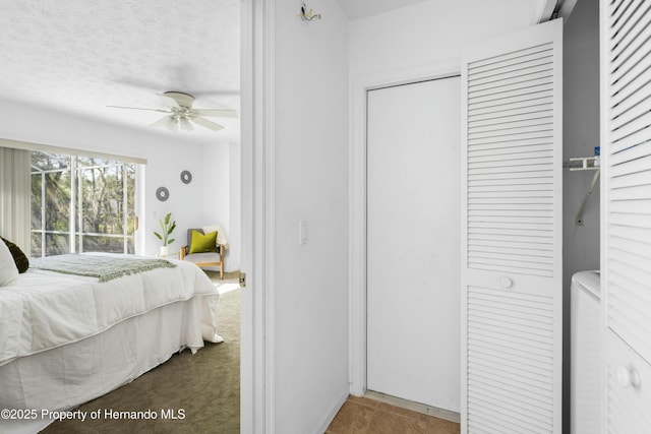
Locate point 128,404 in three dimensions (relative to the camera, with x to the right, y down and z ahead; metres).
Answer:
(-1.27, 1.21, 2.05)

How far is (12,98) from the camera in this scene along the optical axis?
3.50 meters

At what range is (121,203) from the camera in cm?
515

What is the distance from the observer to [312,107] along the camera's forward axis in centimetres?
166

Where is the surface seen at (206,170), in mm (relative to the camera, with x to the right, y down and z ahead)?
(-2304, -910, 6199)

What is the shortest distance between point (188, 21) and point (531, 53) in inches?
80.2

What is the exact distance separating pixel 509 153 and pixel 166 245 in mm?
5374

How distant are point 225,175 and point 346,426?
5032mm

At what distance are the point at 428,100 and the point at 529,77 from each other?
1.83 ft

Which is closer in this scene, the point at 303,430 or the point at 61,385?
the point at 303,430

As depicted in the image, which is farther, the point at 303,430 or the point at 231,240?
the point at 231,240

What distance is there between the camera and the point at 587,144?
5.23ft

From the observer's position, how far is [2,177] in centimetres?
368

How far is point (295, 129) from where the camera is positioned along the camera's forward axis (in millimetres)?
1514

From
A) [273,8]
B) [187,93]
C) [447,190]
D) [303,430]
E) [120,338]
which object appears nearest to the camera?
[273,8]

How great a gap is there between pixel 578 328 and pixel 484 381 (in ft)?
1.70

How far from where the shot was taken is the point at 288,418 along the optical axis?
147 centimetres

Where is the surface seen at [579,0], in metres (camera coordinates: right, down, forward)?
(1.26, -1.07, 1.58)

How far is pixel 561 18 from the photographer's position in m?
1.37

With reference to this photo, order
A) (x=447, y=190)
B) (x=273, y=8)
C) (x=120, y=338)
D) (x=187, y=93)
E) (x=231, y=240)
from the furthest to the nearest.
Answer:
(x=231, y=240) > (x=187, y=93) > (x=120, y=338) > (x=447, y=190) > (x=273, y=8)

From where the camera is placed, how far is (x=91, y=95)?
11.3 ft

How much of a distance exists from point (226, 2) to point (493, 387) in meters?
2.58
